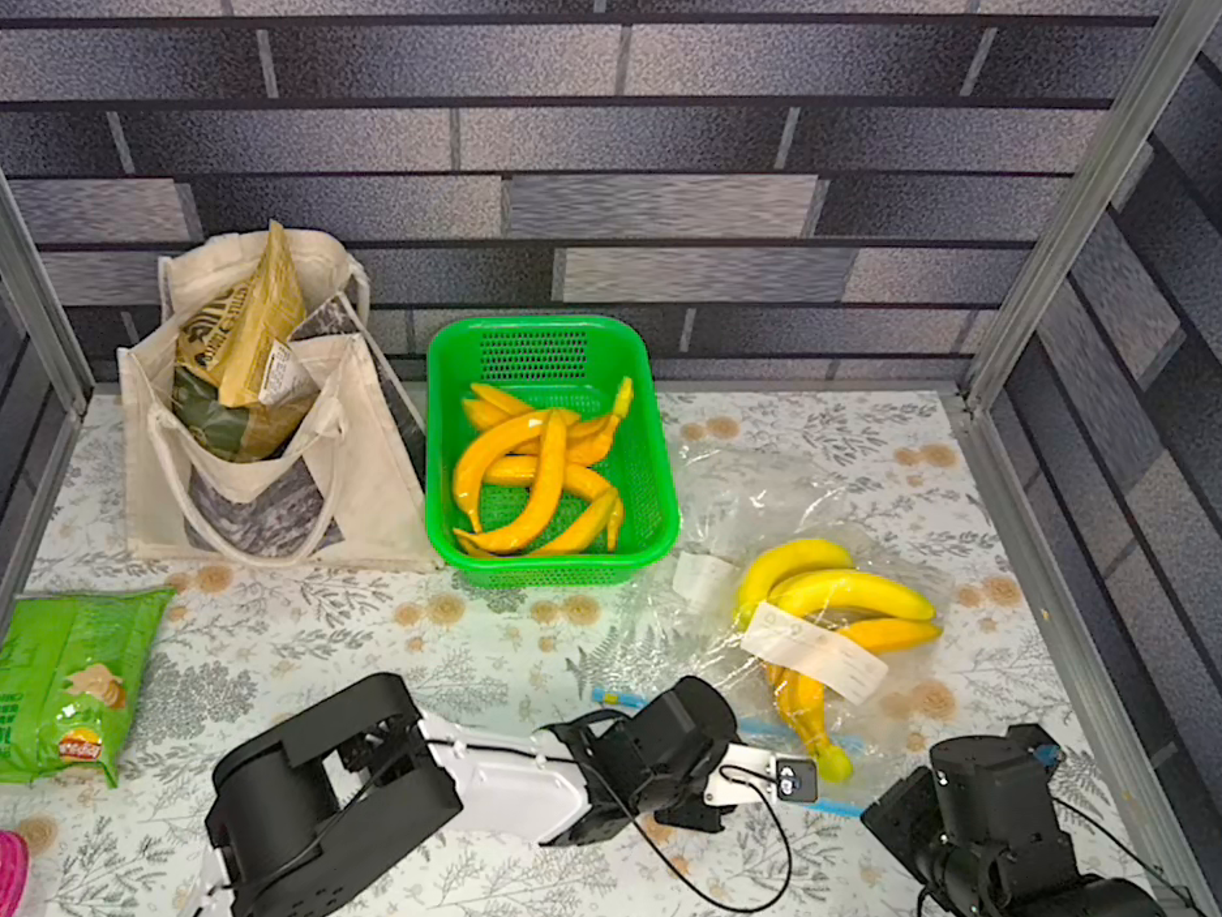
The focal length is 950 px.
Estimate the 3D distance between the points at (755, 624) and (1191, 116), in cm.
64.0
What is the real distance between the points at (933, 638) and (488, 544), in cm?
46.9
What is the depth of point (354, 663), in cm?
99.2
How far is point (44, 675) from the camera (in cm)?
90.5
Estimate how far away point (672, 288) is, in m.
1.166
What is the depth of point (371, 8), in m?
0.905
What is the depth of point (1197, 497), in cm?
89.7
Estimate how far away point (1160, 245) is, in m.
0.949
